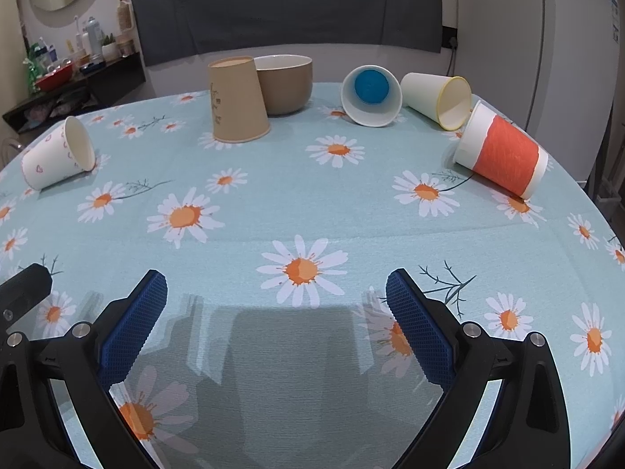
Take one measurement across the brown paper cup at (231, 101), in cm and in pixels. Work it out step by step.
Real size ~ 5.6 cm
Opposite edges: (211, 105), (262, 95)
Size in the image = sqrt((262 - 211)**2 + (105 - 95)**2) = 52 px
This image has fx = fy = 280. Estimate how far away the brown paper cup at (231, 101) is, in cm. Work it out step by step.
Depth = focal length * real size / size in the image = 280 * 5.6 / 52 = 30.2 cm
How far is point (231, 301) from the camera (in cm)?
14.9
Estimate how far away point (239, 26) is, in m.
0.828
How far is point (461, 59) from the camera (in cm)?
75.3
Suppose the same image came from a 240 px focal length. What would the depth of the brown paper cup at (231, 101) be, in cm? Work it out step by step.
Depth = focal length * real size / size in the image = 240 * 5.6 / 52 = 25.8 cm
